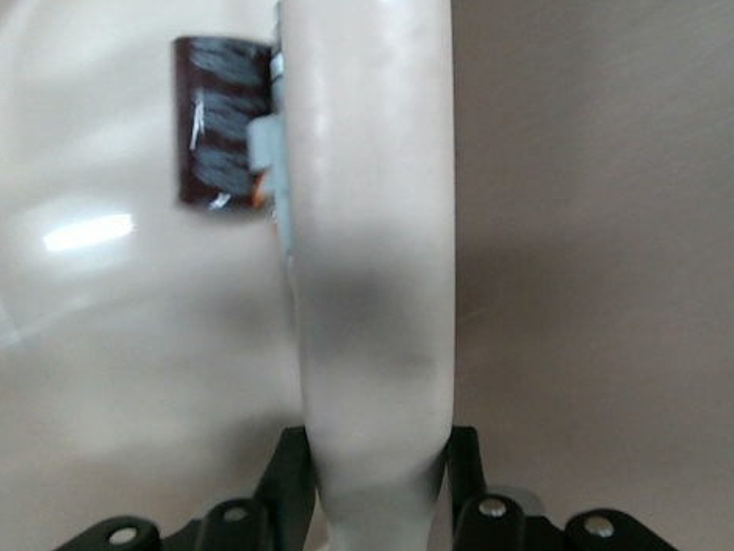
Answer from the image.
distance camera the spot at pixel (x=359, y=130)
Measure in metres.
Answer: 0.121
The spot at pixel (x=431, y=426) — depth in metres?
Answer: 0.140
What's the depth of the spot at pixel (x=93, y=265) in this frame in metres?
Answer: 0.221
Calculate the distance from the spot at pixel (x=226, y=277) to the spot at pixel (x=316, y=216). Measure in metres.
Answer: 0.095
